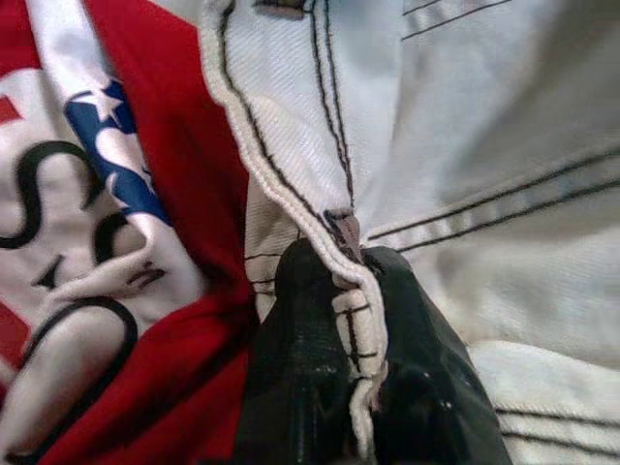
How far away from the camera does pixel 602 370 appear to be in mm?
71

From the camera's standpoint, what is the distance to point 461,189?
10.1 centimetres

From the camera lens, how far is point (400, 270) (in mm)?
70

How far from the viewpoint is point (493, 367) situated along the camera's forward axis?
0.255ft

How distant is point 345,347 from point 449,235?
52 mm

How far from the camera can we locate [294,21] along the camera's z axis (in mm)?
81

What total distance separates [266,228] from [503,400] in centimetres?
6.0

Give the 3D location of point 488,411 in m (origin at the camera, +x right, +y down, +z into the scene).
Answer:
(0.026, 0.026, 0.058)

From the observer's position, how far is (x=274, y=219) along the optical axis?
0.299 feet

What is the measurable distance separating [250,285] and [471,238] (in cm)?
5.9

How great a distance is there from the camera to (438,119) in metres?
0.105

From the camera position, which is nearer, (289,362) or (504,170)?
(289,362)

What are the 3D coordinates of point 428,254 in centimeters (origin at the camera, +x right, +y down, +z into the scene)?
(3.0, 0.6, 10.2)

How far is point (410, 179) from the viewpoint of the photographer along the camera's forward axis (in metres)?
0.105

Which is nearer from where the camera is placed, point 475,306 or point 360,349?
point 360,349

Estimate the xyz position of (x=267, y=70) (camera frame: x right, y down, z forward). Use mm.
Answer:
(-9, -31, 76)

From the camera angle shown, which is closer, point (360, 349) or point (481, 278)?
point (360, 349)

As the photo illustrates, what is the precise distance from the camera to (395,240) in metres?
0.104

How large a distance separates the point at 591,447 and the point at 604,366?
17mm
